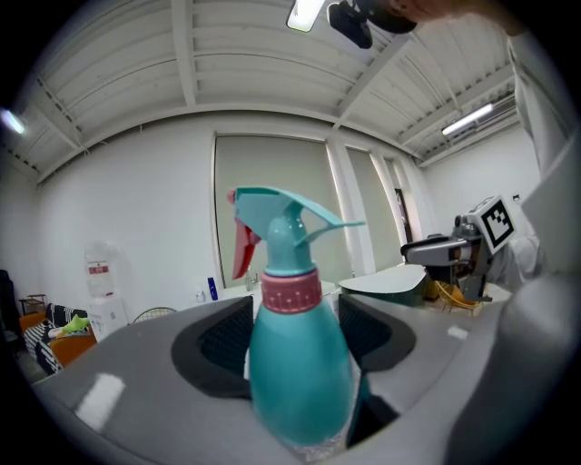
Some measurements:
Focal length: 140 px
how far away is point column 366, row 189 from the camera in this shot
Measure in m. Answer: around 1.91 m
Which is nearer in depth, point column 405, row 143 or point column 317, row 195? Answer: point column 317, row 195
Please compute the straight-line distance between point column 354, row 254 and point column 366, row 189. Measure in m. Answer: around 1.05 m
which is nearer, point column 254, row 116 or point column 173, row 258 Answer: point column 173, row 258
